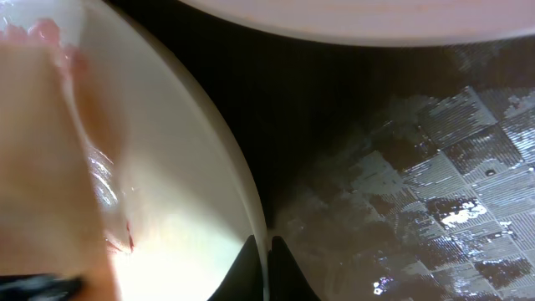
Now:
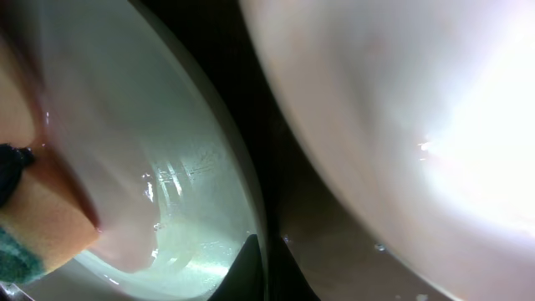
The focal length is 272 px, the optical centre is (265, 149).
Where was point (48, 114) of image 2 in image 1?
out of view
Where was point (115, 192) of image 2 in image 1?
out of view
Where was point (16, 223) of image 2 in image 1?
out of view
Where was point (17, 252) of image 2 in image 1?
out of view
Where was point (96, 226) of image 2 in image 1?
out of view
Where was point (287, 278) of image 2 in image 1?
on the gripper
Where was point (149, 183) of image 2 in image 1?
out of view
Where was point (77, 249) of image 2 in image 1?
out of view
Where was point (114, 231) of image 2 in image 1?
out of view
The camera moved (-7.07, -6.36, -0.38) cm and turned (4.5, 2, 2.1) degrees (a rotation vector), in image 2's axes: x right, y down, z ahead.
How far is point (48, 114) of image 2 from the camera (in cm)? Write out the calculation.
In image 1: out of view, so can't triangulate
Depth by eye ≈ 10.8 cm
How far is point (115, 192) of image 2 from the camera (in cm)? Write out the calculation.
In image 1: out of view, so can't triangulate
Depth by eye ≈ 11.5 cm
